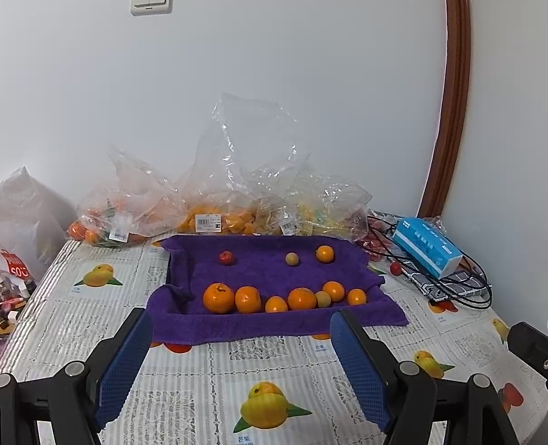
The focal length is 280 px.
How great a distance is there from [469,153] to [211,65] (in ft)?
2.311

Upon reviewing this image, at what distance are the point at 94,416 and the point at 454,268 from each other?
26.01 inches

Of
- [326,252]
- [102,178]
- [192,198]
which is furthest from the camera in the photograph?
[102,178]

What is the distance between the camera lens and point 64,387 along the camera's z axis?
5.2 cm

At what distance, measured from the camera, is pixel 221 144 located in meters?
0.419

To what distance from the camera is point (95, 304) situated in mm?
343

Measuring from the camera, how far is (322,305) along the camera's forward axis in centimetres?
40.2

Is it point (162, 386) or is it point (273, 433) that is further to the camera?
point (162, 386)

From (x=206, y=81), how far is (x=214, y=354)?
0.520 meters

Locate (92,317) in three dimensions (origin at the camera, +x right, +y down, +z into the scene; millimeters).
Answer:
(-258, 135, 320)

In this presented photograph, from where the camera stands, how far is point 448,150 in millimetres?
681

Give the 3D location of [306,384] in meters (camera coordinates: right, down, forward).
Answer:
(0.043, 0.192, 0.290)

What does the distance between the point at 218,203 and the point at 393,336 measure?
0.401m

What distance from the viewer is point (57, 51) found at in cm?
39.0

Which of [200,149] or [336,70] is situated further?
[336,70]

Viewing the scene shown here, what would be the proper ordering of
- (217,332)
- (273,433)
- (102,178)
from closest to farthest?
(273,433) → (217,332) → (102,178)

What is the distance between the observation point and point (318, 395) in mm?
278

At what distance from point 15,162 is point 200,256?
572 millimetres

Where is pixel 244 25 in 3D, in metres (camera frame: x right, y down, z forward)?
(-0.049, -0.424, 0.484)

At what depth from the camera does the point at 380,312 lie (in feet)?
1.274

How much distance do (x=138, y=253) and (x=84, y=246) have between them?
12.8cm

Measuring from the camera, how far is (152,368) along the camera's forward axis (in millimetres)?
273

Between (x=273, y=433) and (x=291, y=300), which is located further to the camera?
(x=291, y=300)
